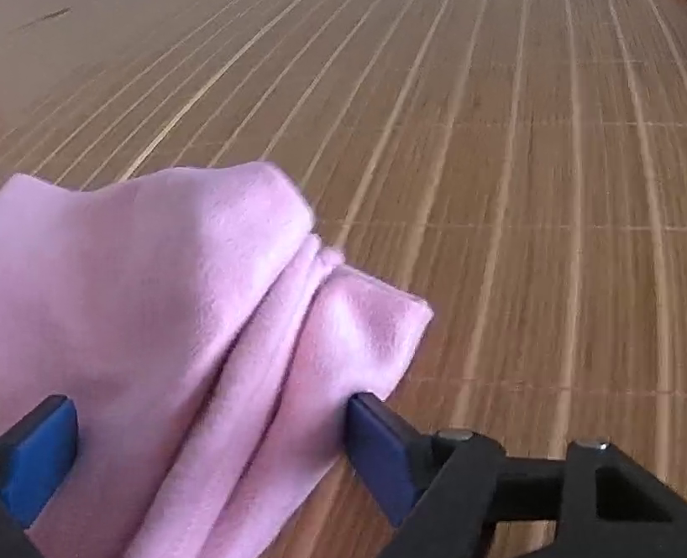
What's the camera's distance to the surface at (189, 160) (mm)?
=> Roughly 305 mm.
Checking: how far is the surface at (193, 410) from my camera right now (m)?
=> Roughly 0.124 m.
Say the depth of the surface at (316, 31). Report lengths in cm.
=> Roughly 41.0 cm.
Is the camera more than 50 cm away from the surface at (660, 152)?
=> No.
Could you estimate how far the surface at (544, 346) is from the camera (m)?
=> Roughly 0.169 m.
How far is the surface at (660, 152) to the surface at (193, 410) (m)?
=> Roughly 0.196 m.
